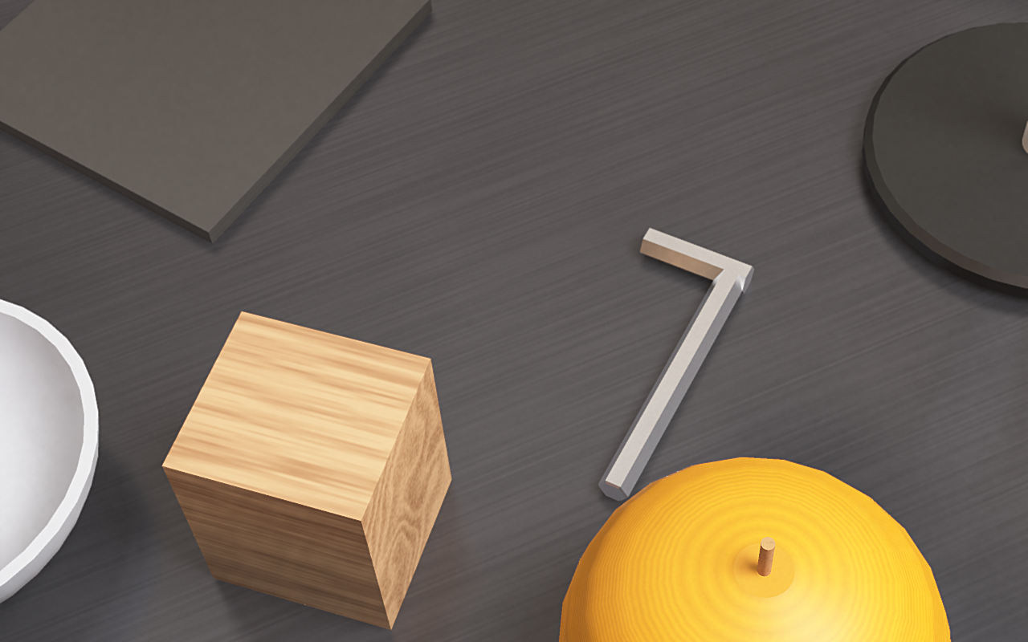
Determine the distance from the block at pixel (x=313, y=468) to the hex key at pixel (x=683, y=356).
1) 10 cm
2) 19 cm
1
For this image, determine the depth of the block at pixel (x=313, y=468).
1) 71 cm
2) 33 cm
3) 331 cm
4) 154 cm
2
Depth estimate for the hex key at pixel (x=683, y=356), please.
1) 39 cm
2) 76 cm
1
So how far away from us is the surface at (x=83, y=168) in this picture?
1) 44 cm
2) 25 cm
1
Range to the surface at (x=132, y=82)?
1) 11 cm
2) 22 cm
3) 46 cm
3
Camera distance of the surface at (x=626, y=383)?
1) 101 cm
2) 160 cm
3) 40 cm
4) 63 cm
3
